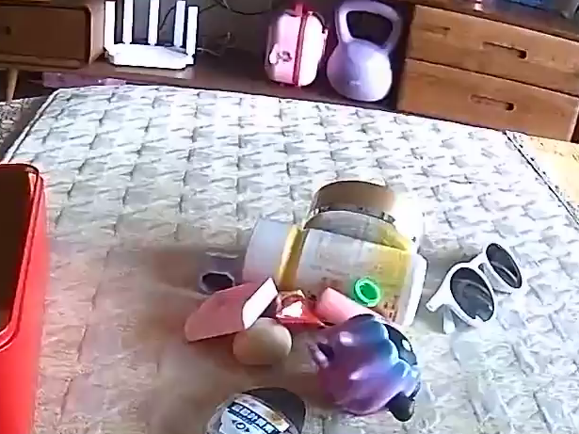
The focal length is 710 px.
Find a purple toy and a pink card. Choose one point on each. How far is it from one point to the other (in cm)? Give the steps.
Purple toy: at (363, 367), depth ≈ 33.2 cm
Pink card: at (227, 313), depth ≈ 38.7 cm
Gap across the image ≈ 6.8 cm
Depth gap = 38.7 − 33.2 = 5.5 cm
Distance = √(gap across the image² + depth gap²) = √(6.8² + 5.5²) = 8.7 cm
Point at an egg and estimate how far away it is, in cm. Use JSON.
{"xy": [262, 344], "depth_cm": 37.6}
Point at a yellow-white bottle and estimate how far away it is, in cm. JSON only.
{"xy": [345, 259], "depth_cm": 41.0}
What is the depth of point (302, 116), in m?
0.73
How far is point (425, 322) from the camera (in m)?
0.43
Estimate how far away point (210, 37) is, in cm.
204.5
